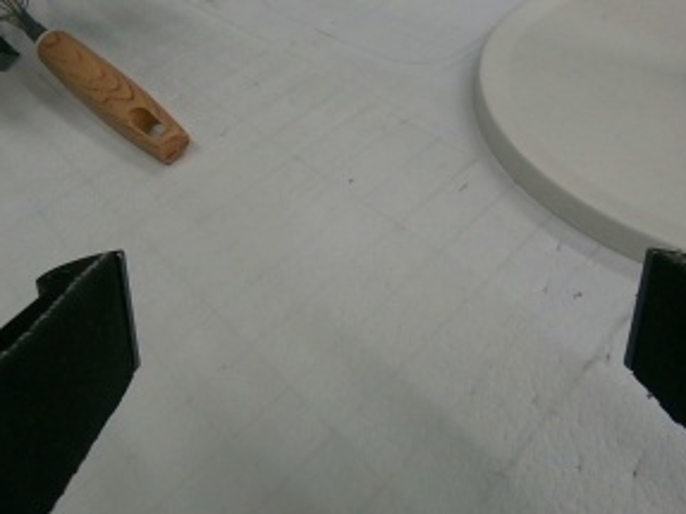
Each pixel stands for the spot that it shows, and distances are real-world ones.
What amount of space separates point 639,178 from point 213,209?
0.518 feet

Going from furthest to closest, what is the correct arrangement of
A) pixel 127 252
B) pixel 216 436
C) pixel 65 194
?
pixel 65 194
pixel 127 252
pixel 216 436

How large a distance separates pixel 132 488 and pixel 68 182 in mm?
141

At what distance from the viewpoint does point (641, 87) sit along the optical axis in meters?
0.218

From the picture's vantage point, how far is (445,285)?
0.176m

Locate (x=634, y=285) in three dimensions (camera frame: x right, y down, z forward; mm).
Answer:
(94, 9, 171)

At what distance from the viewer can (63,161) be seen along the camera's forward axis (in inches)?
9.17

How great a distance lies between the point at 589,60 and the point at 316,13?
154mm

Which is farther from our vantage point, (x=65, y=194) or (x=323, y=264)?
(x=65, y=194)

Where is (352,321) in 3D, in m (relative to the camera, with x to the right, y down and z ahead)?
(0.003, 0.021, 0.170)

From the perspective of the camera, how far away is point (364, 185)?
20.9cm

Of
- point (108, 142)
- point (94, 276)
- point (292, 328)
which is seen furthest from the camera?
point (108, 142)

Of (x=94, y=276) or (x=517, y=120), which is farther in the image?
(x=517, y=120)

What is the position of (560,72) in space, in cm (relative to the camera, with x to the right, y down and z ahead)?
(9.5, -8.0, 22.8)

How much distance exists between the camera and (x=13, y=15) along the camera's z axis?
315 millimetres

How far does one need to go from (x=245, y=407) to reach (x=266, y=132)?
13.0 centimetres

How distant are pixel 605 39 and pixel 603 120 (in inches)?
2.44

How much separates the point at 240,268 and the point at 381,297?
5.2 centimetres

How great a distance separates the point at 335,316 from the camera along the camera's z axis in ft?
0.563

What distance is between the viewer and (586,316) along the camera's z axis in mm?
165

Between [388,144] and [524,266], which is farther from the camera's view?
[388,144]

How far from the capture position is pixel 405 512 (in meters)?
0.133

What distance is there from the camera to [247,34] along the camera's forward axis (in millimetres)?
293
